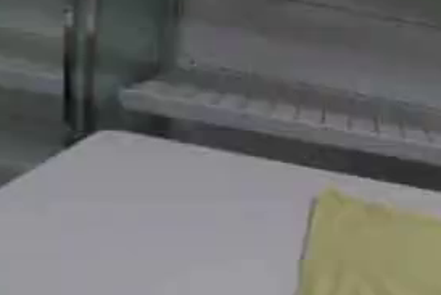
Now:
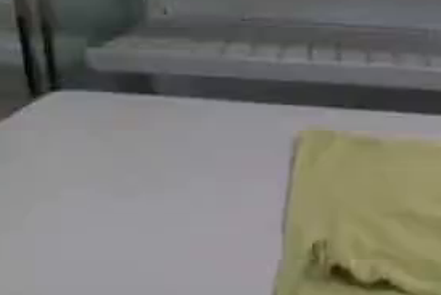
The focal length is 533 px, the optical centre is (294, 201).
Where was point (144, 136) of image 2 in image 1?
[184, 181]
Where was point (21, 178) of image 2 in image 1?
[83, 206]
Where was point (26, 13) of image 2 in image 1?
[73, 50]
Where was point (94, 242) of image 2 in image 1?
[148, 268]
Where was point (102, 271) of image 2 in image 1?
[157, 292]
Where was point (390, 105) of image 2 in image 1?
[391, 172]
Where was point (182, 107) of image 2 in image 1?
[216, 158]
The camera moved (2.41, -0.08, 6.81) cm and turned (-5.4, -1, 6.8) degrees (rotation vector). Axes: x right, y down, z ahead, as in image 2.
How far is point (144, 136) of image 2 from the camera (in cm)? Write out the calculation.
Match in image 1: (184, 181)
Lens distortion: small
With the camera's turn undone = (184, 181) rotated by (5.4, 1, -6.8) degrees = (188, 143)
Disparity in x = 188 − 144 = 44 px
Pixels from centre = 188 − 294 = -106 px
Depth = (focal length × move right − pixels from centre × move ahead) / disparity = (533 × 2.41 − (-106) × 6.81) / 44 = (1284.53 − (-721.86)) / 44 = 2006.39 / 44 = 45.6 cm
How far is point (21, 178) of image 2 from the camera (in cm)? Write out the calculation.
Match in image 1: (83, 206)
Lens distortion: small
With the camera's turn undone = (83, 206) rotated by (5.4, 1, -6.8) degrees = (92, 180)
Disparity in x = 92 − 21 = 71 px
Pixels from centre = 92 − 294 = -202 px
Depth = (focal length × move right − pixels from centre × move ahead) / disparity = (533 × 2.41 − (-202) × 6.81) / 71 = (1284.53 − (-1375.62)) / 71 = 2660.15 / 71 = 37.5 cm
